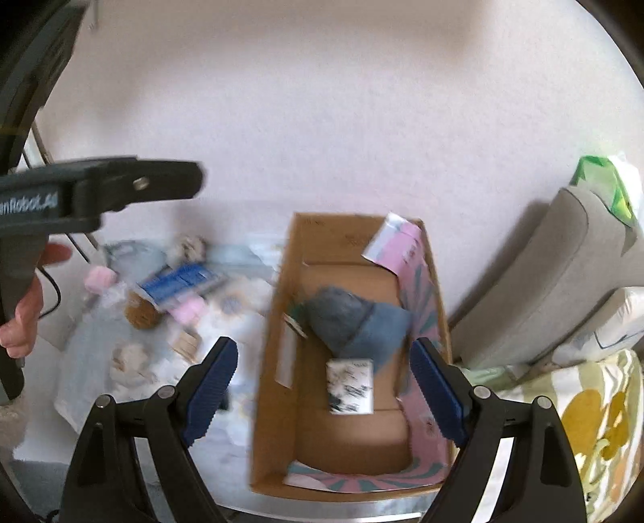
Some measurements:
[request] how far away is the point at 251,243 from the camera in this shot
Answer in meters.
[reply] 0.382 m
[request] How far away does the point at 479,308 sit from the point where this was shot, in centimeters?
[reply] 42.5 cm
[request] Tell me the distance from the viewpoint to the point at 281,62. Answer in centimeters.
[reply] 18.2 cm
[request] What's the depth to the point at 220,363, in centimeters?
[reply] 9.2 cm
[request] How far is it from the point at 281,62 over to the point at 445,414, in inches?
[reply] 11.7 in
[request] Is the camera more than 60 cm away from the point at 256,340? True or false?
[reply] false
